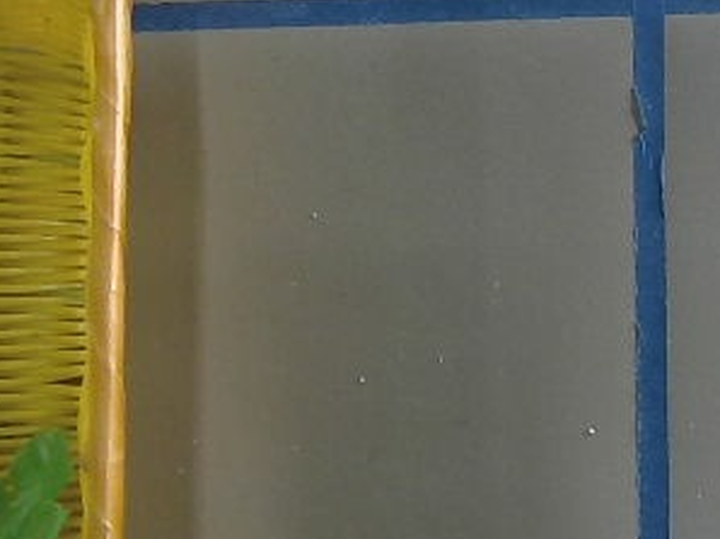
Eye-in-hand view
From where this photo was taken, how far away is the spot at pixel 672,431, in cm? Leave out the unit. 35.7
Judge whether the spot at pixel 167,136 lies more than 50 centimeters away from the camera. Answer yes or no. no
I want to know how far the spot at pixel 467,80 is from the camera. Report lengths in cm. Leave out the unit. 36.8
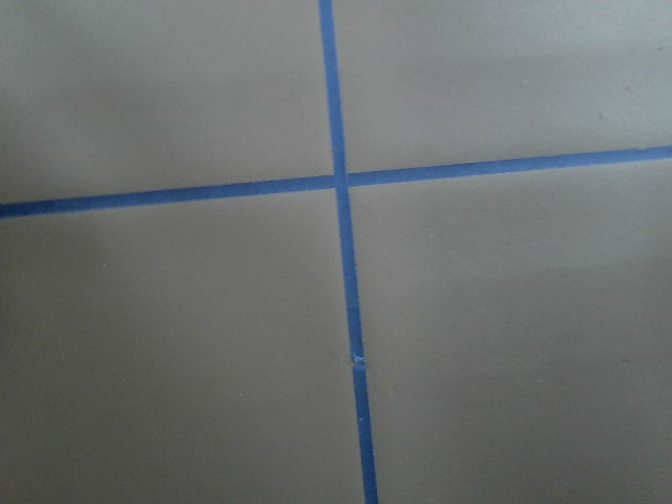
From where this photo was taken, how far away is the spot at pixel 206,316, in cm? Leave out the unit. 35.4
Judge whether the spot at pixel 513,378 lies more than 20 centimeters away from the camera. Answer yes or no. yes
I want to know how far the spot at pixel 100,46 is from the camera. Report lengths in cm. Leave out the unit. 34.8
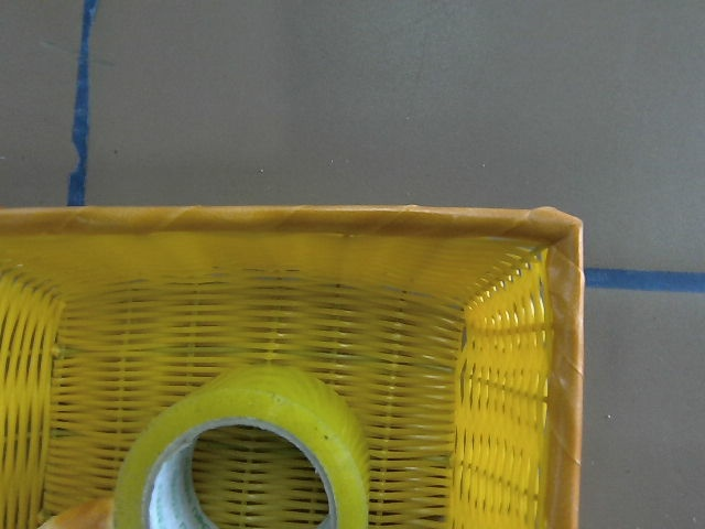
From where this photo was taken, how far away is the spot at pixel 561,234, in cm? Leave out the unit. 20.1
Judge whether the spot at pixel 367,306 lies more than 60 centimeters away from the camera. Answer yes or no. no
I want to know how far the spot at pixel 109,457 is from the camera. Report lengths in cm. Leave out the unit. 26.7
